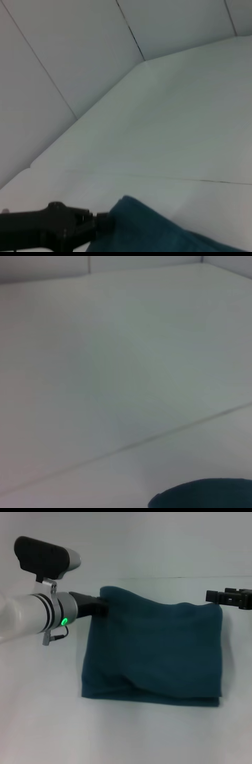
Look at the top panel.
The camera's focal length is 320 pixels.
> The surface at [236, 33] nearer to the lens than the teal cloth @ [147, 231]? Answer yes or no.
No
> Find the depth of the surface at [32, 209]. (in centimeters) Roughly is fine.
~66 centimeters
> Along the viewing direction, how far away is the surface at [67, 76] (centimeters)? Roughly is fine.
~100 centimeters
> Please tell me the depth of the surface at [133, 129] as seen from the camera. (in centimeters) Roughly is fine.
~74 centimeters
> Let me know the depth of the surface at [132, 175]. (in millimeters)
~571 millimeters
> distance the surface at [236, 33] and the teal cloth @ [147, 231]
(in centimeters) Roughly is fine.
~71 centimeters
